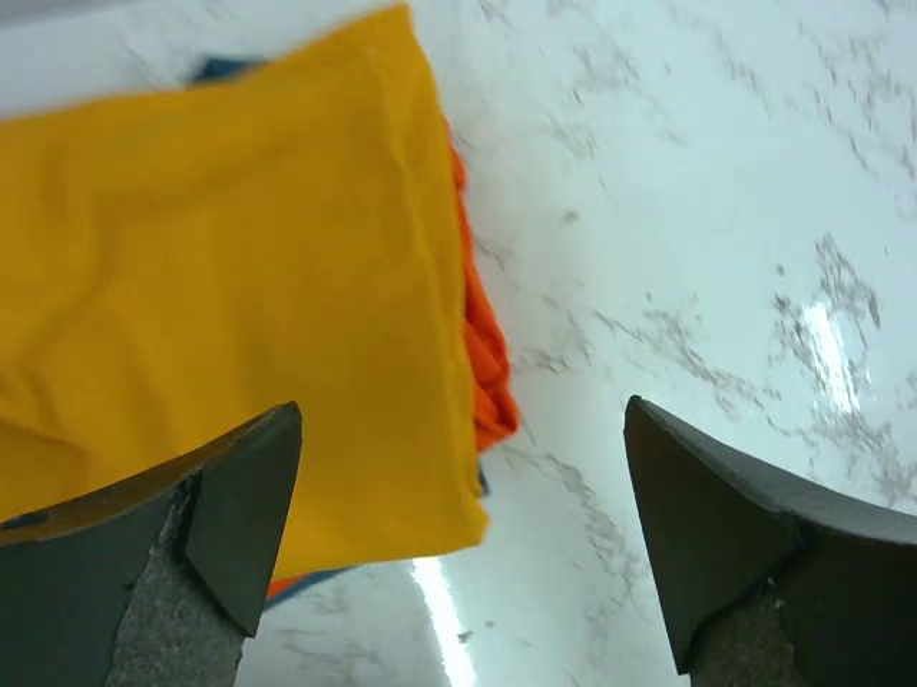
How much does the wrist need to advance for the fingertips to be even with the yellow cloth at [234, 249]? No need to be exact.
Roughly 9 cm.
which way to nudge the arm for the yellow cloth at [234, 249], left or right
Left.
